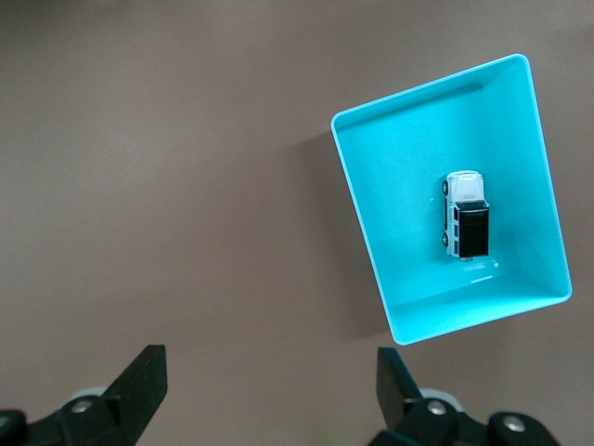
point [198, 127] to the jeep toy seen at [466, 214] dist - 16.3 inches
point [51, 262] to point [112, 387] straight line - 23.5 inches
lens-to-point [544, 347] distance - 23.2 inches
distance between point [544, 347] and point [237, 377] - 20.4 inches
